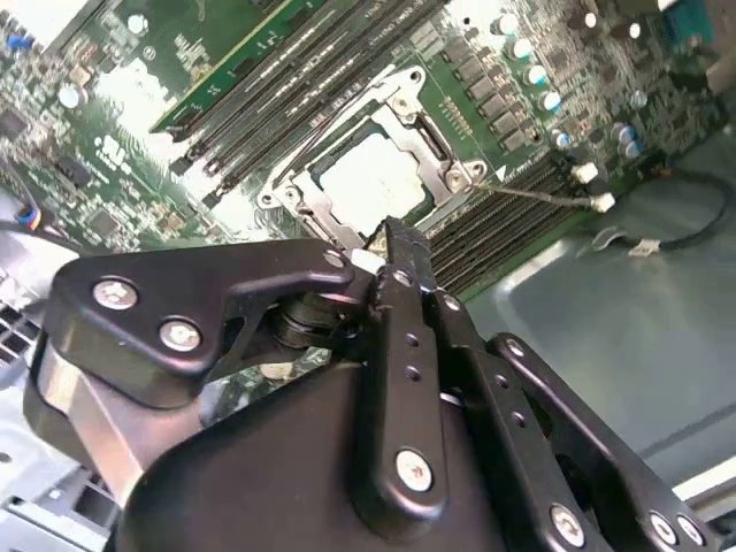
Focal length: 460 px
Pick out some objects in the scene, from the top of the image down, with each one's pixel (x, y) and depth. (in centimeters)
green RAM stick: [282, 22]; 18.1 cm
green computer motherboard: [145, 124]; 21.5 cm
black cable: [725, 188]; 19.8 cm
black cable: [559, 200]; 24.0 cm

